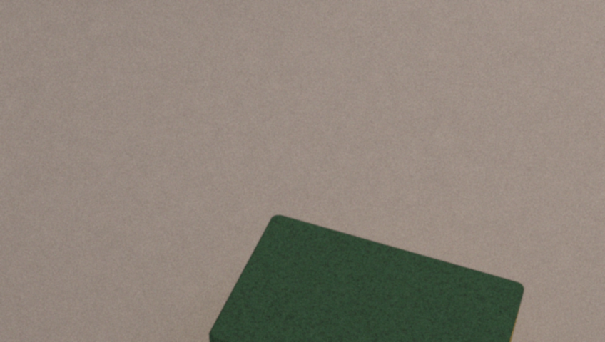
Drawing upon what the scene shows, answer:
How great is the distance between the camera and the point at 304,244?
0.378m

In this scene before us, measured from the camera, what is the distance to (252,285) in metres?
0.365

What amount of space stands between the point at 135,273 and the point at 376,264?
10.2 cm

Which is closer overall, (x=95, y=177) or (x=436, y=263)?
(x=436, y=263)

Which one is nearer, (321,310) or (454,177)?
(321,310)

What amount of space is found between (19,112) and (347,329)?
0.209 metres

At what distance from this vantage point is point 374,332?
1.152ft

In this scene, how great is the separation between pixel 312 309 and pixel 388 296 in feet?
0.088

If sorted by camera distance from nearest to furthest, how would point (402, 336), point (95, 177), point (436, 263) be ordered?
point (402, 336)
point (436, 263)
point (95, 177)

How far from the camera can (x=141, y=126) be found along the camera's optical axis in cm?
47.8

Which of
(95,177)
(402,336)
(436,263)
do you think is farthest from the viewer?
(95,177)

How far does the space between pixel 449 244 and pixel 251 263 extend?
0.096 meters

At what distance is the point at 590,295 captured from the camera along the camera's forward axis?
41.2cm

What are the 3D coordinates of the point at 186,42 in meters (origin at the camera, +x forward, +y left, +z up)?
(0.521, 0.057, 0.063)

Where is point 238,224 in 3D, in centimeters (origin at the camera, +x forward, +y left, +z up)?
(43.6, 2.6, -2.2)

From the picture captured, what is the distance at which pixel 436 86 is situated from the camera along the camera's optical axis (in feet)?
1.640

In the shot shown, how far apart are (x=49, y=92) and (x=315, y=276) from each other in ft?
0.622

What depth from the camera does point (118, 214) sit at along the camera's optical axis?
1.440ft

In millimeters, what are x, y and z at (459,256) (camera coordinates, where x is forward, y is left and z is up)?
(425, -62, -34)

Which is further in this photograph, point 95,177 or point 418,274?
point 95,177

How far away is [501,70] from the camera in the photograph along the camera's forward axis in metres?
0.509

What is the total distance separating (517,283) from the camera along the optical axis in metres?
0.367
